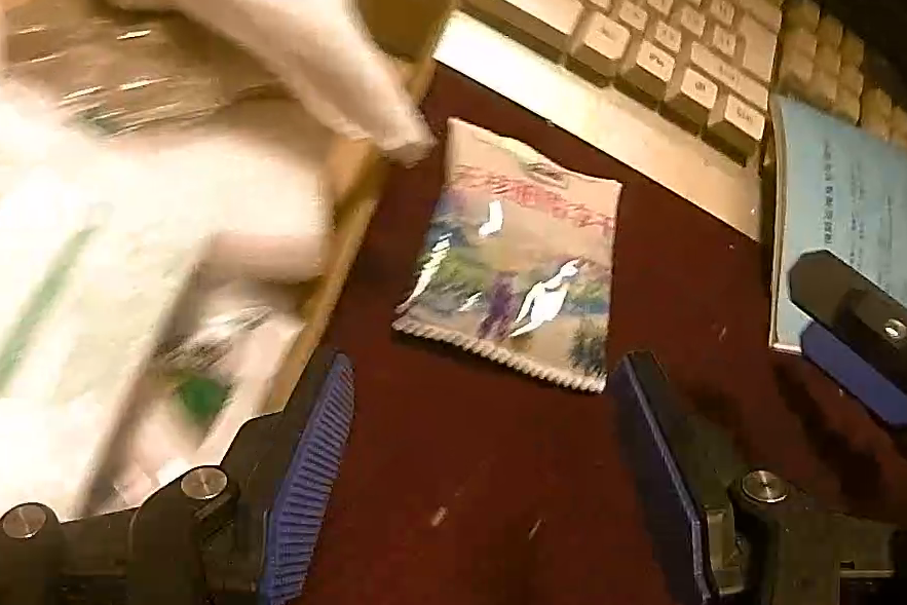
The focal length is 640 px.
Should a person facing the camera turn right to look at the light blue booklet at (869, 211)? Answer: no
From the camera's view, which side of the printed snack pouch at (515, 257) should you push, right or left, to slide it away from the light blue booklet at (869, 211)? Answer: right
